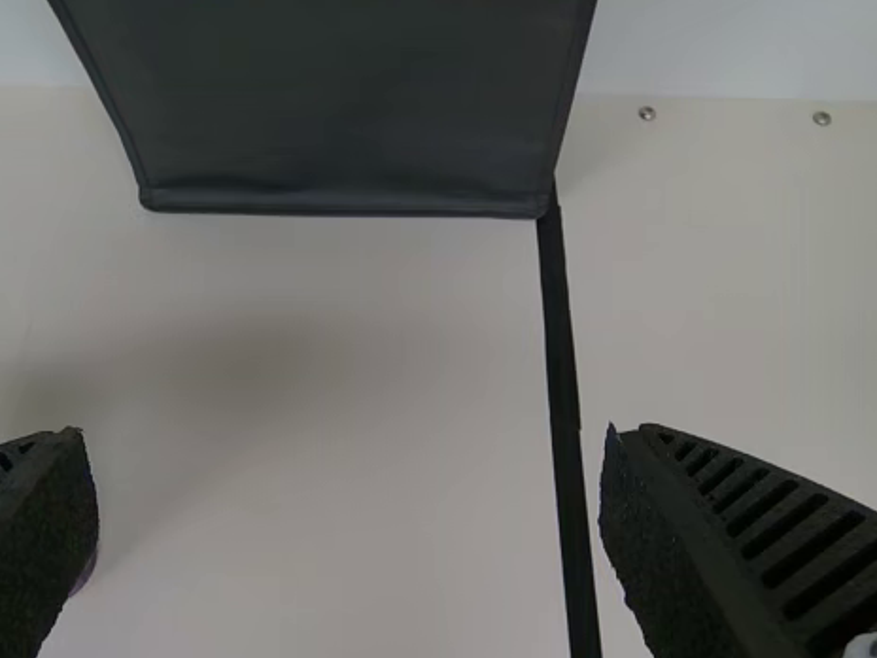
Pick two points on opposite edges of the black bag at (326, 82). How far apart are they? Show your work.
True size ≈ 28.6 cm
Opposite edges: (95, 82), (575, 82)
Size in pixels = 575 − 95 = 480 px
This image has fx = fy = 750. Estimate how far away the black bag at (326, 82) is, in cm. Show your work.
Depth = focal length × true size ÷ size in pixels = 750 × 28.6 ÷ 480 = 44.7 cm
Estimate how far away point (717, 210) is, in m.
0.544
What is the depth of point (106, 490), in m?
0.448
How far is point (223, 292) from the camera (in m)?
0.508
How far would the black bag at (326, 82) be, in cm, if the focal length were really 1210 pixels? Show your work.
Depth = focal length × true size ÷ size in pixels = 1210 × 28.6 ÷ 480 = 72.1 cm
